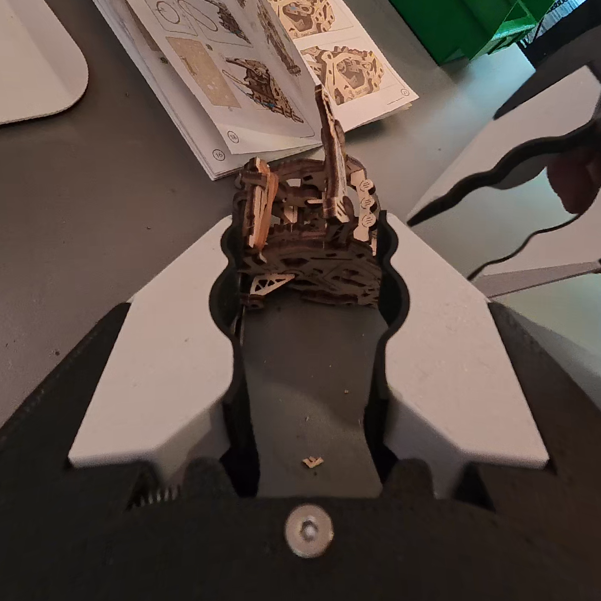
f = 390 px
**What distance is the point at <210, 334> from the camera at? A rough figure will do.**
Roughly 8 cm from the viewpoint.

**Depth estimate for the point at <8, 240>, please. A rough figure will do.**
I'd estimate 13 cm.

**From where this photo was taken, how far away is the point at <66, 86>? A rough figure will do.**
About 16 cm.

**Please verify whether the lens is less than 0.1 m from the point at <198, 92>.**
No

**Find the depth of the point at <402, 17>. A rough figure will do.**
It's roughly 36 cm from the lens.

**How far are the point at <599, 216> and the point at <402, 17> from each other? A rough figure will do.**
Approximately 33 cm.

